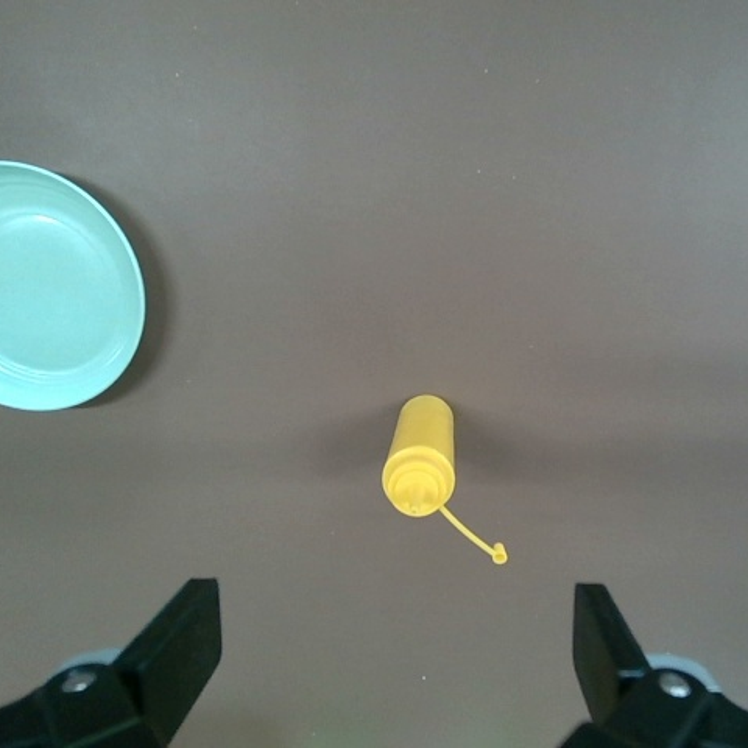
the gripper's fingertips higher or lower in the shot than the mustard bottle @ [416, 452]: lower
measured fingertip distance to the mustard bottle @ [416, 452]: 223 millimeters
